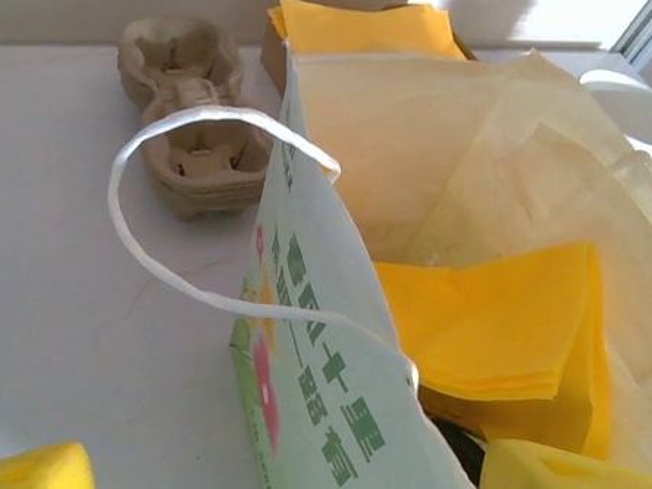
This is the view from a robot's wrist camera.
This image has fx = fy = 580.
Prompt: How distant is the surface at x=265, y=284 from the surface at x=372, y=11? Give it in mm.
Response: 523 mm

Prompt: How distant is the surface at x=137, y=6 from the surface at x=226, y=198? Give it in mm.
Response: 294 mm

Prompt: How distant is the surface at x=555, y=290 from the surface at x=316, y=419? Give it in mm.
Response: 106 mm

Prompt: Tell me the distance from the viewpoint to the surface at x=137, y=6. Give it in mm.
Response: 598 mm

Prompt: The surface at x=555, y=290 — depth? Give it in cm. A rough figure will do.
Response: 23 cm

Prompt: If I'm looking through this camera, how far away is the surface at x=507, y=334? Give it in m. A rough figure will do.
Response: 0.22 m

